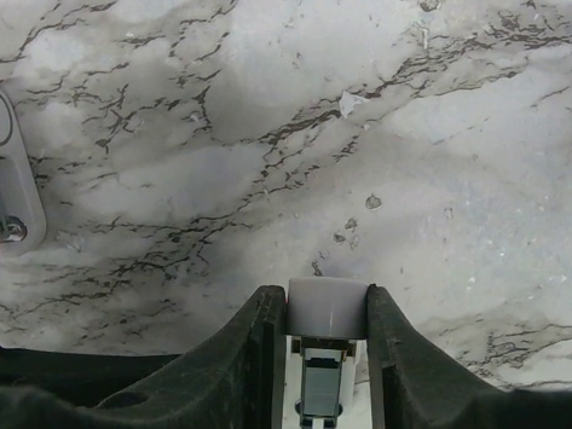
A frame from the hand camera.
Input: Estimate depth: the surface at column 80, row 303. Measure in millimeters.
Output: 226 millimeters
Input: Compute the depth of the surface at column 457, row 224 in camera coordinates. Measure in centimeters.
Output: 19.3 centimeters
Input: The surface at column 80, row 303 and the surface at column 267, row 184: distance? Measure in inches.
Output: 3.8 inches
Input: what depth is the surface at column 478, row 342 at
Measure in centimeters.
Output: 20.5 centimeters
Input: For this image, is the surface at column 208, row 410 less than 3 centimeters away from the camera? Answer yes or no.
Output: No
